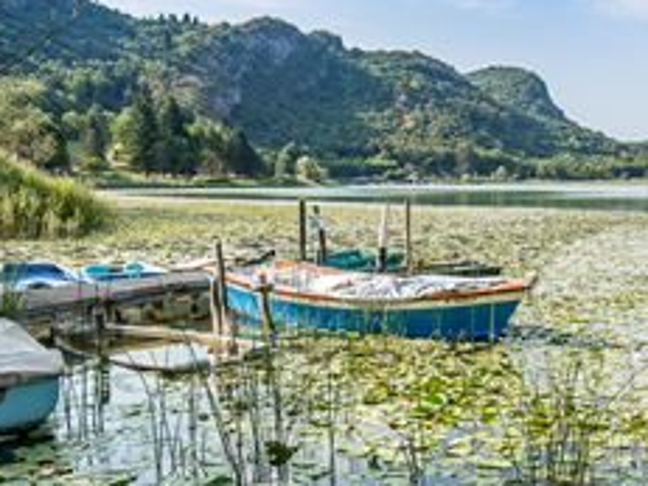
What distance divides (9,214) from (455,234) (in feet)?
40.5

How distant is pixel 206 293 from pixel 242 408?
6931 millimetres

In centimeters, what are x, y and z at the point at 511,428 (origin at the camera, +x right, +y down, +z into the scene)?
(160, 157, 608)

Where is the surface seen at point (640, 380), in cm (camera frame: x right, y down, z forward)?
(325, 141, 724)

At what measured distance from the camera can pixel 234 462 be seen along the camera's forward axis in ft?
17.7

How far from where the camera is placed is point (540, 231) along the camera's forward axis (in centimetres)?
2525

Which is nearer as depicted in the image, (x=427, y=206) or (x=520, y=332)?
(x=520, y=332)

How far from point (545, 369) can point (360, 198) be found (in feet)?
142

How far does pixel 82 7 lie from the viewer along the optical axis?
319cm

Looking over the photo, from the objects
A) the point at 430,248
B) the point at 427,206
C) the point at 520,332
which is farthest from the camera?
the point at 427,206

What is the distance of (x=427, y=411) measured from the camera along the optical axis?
6.72 meters

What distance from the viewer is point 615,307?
11.3 m

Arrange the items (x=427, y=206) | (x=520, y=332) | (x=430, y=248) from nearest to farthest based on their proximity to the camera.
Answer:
(x=520, y=332), (x=430, y=248), (x=427, y=206)

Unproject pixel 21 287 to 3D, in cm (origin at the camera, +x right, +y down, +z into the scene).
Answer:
(-400, 67, 1088)

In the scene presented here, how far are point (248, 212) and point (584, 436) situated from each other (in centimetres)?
2864

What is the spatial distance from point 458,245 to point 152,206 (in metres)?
17.8

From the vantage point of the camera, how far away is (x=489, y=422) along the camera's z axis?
20.7 feet

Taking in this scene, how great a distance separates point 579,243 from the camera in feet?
71.7

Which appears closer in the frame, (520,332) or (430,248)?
(520,332)

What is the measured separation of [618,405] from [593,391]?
388 mm

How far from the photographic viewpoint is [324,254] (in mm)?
15125

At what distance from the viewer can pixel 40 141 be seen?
138 feet
